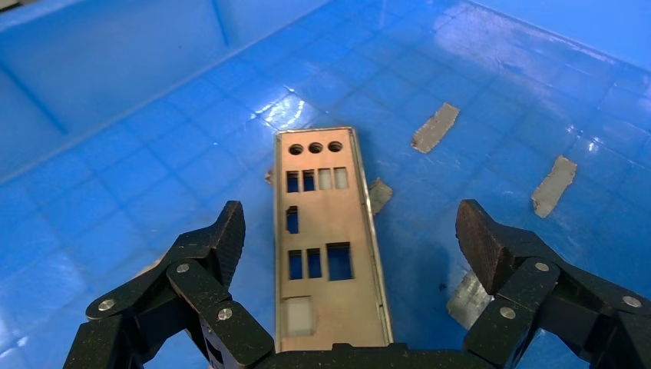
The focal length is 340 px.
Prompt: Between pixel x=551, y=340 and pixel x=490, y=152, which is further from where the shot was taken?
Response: pixel x=490, y=152

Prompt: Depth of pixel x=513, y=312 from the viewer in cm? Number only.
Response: 8.4

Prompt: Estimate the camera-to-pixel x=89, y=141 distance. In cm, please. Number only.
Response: 22.7

